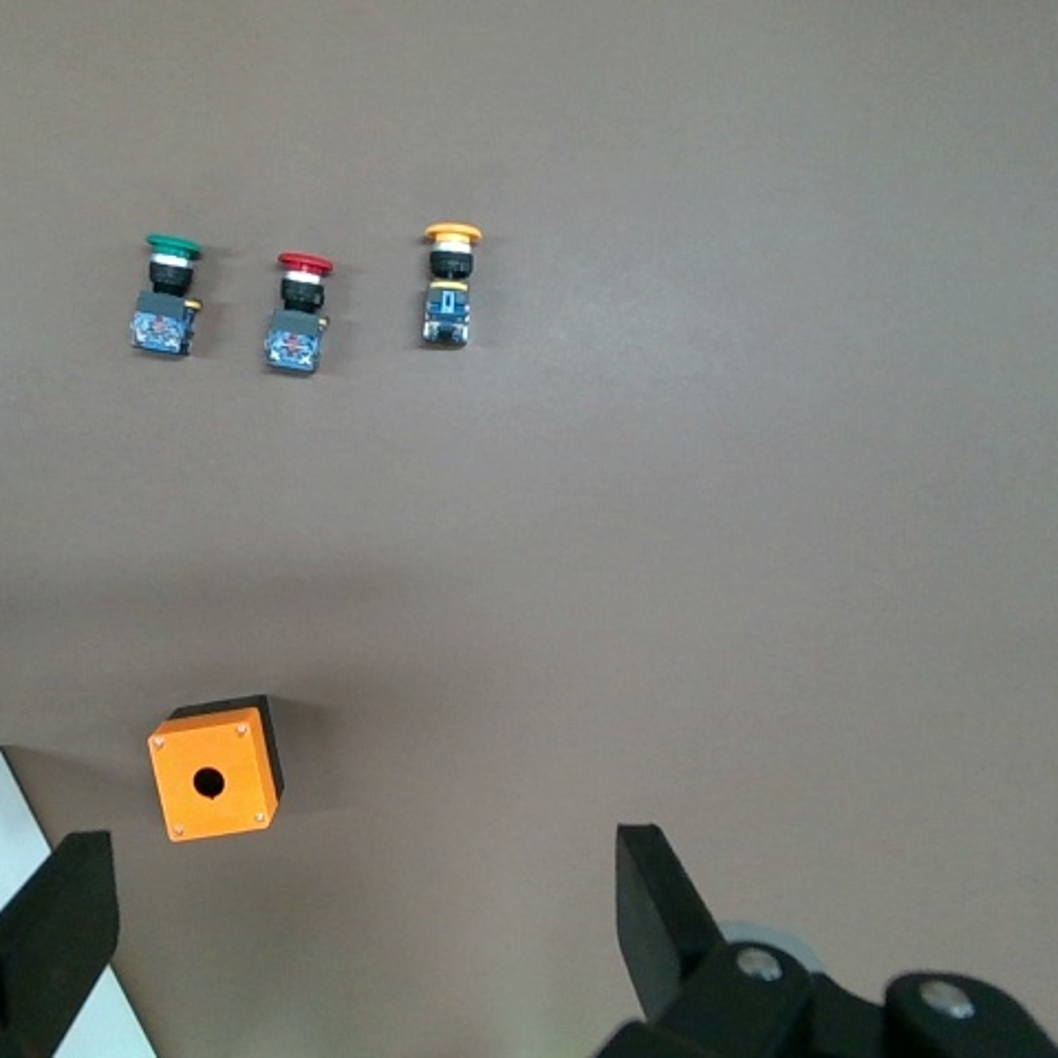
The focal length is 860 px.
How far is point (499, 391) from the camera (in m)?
0.61
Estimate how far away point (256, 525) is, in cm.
62.8
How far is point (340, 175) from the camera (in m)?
0.60
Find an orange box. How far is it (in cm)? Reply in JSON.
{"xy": [212, 750], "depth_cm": 58.5}
